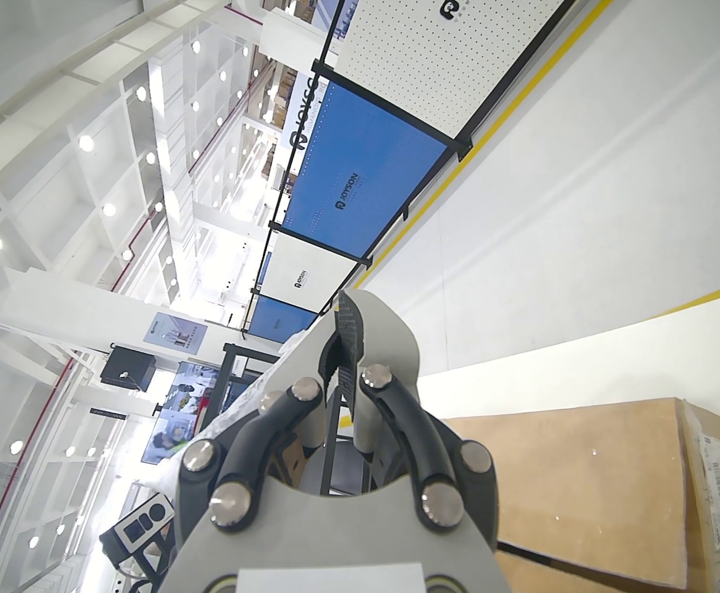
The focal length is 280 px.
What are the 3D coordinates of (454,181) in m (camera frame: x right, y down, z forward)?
(0.685, -0.822, 2.112)

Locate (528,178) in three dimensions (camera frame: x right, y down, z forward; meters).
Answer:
(0.841, -0.580, 1.432)

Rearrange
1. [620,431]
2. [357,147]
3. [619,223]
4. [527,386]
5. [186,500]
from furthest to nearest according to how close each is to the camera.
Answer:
[357,147] > [619,223] > [527,386] > [620,431] > [186,500]

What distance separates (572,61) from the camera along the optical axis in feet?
4.432

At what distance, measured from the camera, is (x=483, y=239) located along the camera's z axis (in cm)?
162.4

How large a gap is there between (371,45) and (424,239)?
4.321 feet

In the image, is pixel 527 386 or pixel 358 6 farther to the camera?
pixel 358 6

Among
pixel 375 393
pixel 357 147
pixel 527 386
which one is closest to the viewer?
pixel 375 393

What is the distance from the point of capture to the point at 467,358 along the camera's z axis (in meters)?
1.459

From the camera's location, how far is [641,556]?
159 mm

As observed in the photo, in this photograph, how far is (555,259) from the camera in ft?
3.816

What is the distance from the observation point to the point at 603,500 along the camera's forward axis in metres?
0.194

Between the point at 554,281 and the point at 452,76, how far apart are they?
1.450 metres

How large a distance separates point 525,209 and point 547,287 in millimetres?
448

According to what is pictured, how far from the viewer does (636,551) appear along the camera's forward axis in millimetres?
162

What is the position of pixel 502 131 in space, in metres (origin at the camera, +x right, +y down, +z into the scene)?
(0.874, -1.002, 1.742)

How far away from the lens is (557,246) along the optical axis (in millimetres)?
1168

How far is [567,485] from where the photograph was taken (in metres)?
0.221

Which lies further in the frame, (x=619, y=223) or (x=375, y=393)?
(x=619, y=223)

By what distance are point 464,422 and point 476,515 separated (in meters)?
0.333

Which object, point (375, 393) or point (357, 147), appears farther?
point (357, 147)

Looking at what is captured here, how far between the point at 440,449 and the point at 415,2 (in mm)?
2120

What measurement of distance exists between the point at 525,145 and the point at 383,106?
3.162ft
